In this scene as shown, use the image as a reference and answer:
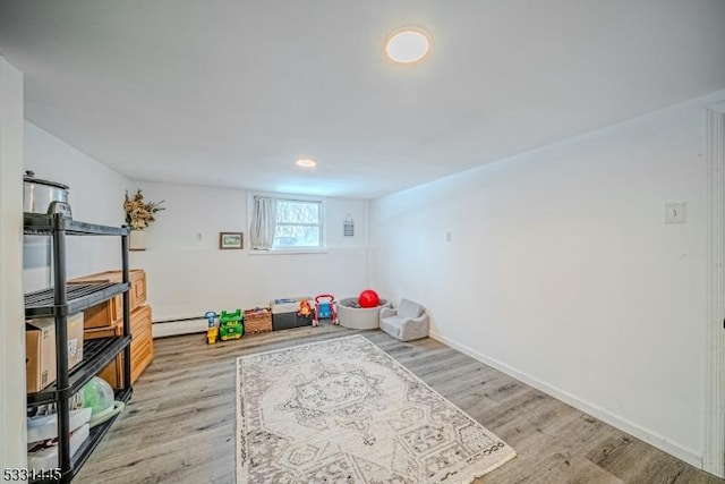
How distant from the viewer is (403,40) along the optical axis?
1.10 meters

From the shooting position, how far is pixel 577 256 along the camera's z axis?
7.21ft

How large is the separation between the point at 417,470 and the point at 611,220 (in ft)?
7.30

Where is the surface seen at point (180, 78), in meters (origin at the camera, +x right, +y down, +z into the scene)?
(-0.95, -0.85, 1.38)

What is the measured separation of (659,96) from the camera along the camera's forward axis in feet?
5.22

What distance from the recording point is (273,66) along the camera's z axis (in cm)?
128

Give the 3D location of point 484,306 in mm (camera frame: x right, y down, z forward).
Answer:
(1394, 739, 3016)

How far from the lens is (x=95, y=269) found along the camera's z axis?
2723 mm

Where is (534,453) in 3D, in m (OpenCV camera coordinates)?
(1.11, 1.38, 1.71)

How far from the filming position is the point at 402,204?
4.44 m

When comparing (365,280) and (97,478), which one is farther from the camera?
(365,280)

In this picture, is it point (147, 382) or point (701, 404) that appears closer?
point (701, 404)

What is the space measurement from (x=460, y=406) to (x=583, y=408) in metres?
0.99

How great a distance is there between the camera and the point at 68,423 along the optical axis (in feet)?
4.76

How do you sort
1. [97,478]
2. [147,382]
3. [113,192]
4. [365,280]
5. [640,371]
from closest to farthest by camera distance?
[97,478] → [640,371] → [147,382] → [113,192] → [365,280]

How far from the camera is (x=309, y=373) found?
9.00 ft

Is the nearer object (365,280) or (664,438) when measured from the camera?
(664,438)

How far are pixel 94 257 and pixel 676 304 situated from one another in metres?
4.89

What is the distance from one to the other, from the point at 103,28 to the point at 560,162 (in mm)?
3041

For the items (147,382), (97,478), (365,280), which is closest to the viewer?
(97,478)

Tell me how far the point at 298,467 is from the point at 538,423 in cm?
178

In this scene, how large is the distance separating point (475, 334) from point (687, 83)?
2628 millimetres

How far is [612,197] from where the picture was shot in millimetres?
1990
